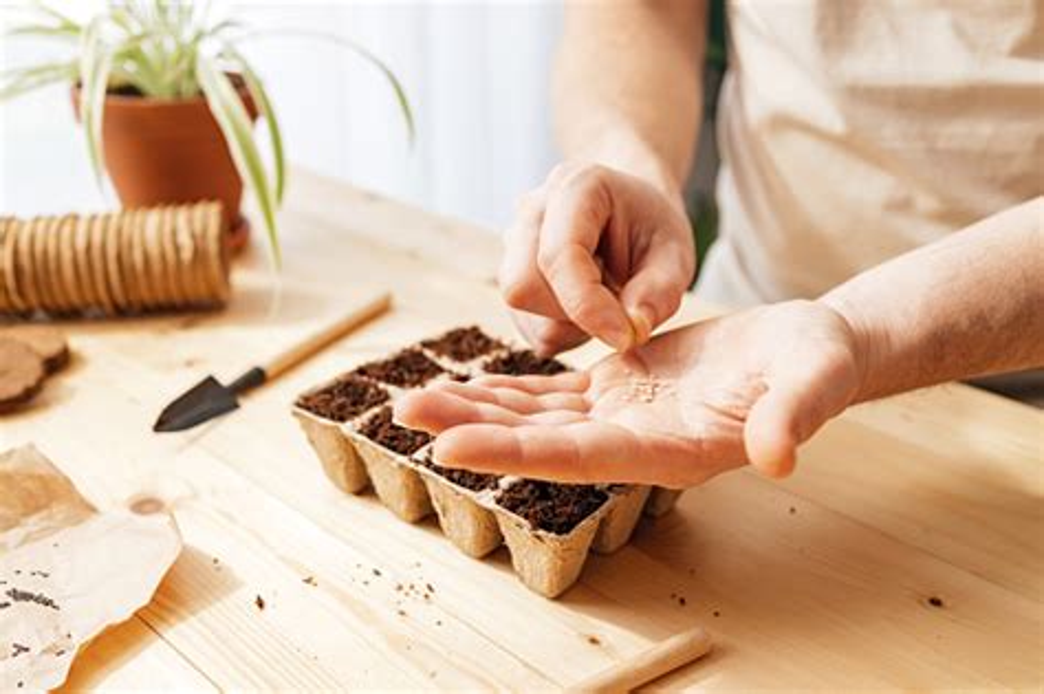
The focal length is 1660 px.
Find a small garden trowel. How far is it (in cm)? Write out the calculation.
Location: (258, 375)
Endpoints: (153, 430), (390, 300)
Span in pixels = √((390 − 153)² + (430 − 300)²) = 270 px
Real span ≈ 16.0 cm
Depth = focal length × real span / span in pixels = 1660 × 16.0 / 270 = 98.4 cm
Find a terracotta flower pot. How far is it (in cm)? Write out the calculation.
Location: (170, 155)
Endpoints: (73, 91), (247, 225)
Span in pixels = √((247 − 73)² + (225 − 91)²) = 220 px
Real span ≈ 15.2 cm
Depth = focal length × real span / span in pixels = 1660 × 15.2 / 220 = 114.7 cm
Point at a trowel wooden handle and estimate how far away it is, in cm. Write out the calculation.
Location: (327, 335)
Endpoints: (265, 375), (390, 296)
Span in pixels = √((390 − 265)² + (375 − 296)²) = 148 px
Real span ≈ 9.5 cm
Depth = focal length × real span / span in pixels = 1660 × 9.5 / 148 = 106.6 cm
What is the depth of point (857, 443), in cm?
96.0
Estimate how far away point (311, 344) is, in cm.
104.8
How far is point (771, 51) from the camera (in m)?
1.105
